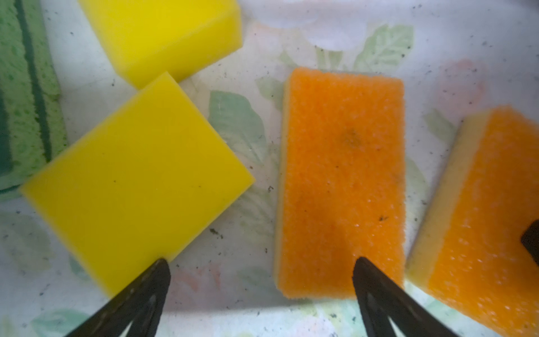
### Suppose the yellow sponge seen at column 132, row 192 slid a tiny bit right within the picture. Would its on-screen distance from the orange sponge seen at column 470, row 263 grow? Answer in JSON.
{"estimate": "no"}

### Would pushing the green sponge seen at column 42, row 130 to the left, as seen from the camera, move it toward the orange sponge seen at column 470, row 263? Answer in JSON.
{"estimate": "no"}

### To swap the places of the yellow sponge seen at column 132, row 192 and the green sponge seen at column 42, row 130, which way in the image must the yellow sponge seen at column 132, row 192 move, left or right? Answer in JSON.
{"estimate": "left"}

